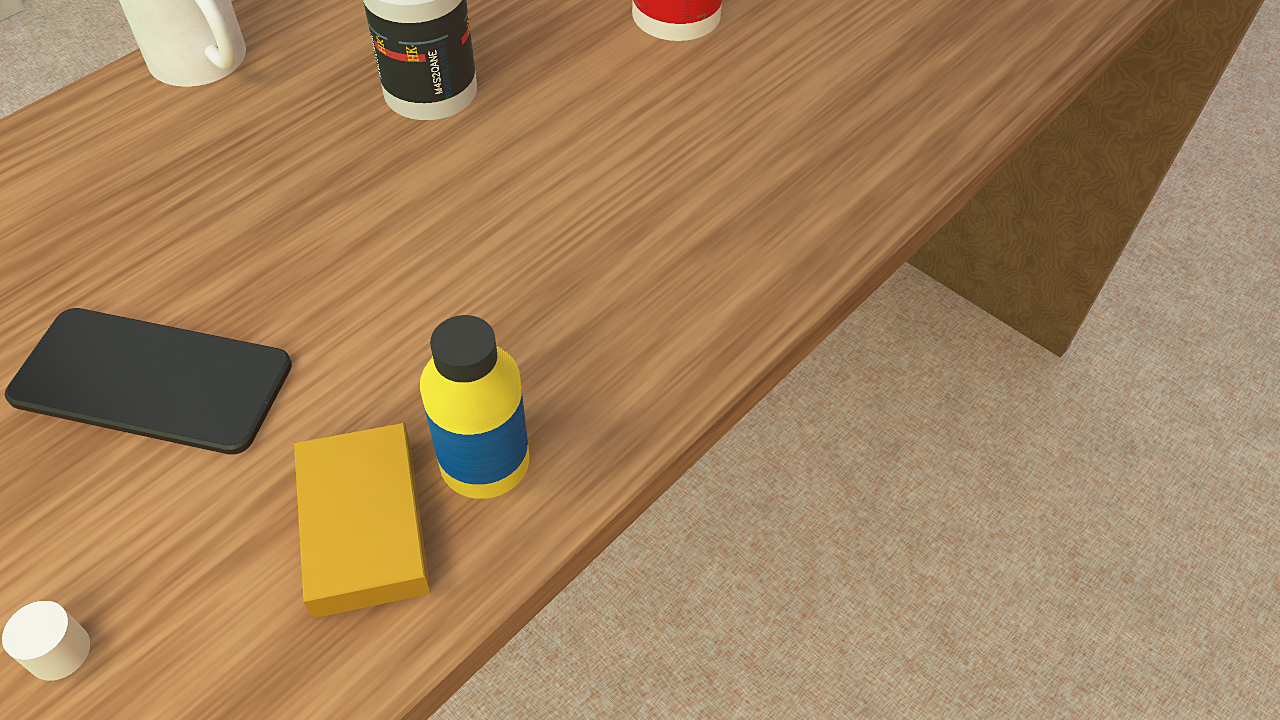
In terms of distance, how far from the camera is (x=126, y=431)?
0.59 m

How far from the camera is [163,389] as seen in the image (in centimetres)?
59.8

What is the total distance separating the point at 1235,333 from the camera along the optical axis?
1.72 meters

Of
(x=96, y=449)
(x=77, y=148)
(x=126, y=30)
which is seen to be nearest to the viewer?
(x=96, y=449)

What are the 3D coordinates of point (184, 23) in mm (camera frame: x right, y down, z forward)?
(-306, -226, 724)

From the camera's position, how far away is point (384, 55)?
711 millimetres

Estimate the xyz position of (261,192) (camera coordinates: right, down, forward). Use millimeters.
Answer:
(-247, -109, 701)

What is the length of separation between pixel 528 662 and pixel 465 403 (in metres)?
0.94

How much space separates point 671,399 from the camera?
61.1cm

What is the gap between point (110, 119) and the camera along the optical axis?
74.0cm

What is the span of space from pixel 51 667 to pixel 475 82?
0.46m

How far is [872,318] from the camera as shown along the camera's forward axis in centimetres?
172.5

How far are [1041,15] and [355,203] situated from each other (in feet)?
1.77

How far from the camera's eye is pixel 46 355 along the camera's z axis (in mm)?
610

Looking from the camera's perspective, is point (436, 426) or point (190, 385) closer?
point (436, 426)

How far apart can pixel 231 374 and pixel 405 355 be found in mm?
96

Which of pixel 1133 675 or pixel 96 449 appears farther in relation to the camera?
pixel 1133 675
